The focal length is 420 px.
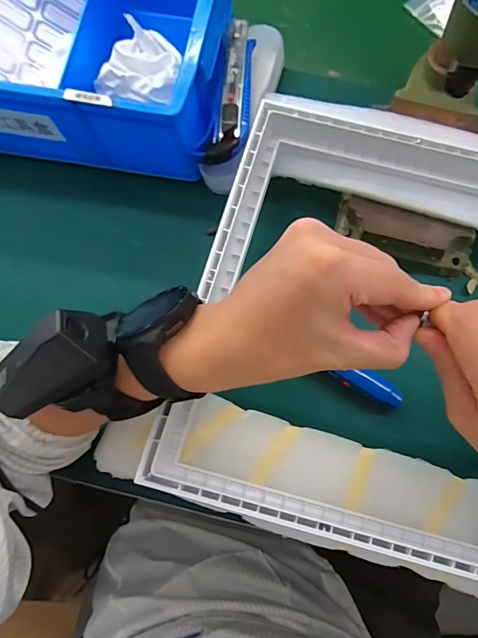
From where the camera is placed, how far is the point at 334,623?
42.9 cm

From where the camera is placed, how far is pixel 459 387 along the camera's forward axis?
21.6 centimetres

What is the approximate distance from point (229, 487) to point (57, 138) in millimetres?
351

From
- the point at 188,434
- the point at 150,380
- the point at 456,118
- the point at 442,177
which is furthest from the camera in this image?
the point at 456,118

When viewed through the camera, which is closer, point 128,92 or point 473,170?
point 473,170

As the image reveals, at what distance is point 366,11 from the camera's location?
86.7cm

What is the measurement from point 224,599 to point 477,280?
1.419ft

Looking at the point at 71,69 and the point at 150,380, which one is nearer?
the point at 150,380

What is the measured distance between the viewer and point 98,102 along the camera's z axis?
1.225 feet

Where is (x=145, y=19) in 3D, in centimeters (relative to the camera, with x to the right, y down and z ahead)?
(-8.9, -30.4, 51.0)

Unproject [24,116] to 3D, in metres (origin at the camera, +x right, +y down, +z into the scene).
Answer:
(-0.179, -0.168, 0.425)

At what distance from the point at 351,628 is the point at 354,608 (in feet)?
0.088

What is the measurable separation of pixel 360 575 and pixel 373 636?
2.92 inches

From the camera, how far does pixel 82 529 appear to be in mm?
778

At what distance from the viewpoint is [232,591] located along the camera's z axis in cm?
44.2

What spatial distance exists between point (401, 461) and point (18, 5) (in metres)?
0.547

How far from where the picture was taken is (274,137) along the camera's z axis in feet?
1.268

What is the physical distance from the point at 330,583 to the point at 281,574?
0.072 meters

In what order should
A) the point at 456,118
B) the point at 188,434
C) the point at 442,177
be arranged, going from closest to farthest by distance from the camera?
the point at 188,434 < the point at 442,177 < the point at 456,118

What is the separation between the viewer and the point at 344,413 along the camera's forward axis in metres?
0.355

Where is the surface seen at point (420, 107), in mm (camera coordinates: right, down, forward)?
(173, -192, 401)

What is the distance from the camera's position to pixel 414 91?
40.5 cm

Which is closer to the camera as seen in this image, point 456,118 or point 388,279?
point 388,279
